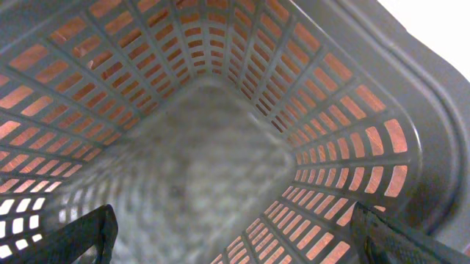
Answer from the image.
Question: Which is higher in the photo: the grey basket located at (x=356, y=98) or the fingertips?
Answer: The grey basket located at (x=356, y=98).

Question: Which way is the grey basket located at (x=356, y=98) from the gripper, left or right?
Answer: Right!

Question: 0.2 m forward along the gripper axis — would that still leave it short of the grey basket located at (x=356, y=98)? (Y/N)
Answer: N.

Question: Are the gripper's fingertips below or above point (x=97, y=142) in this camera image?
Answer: Below.

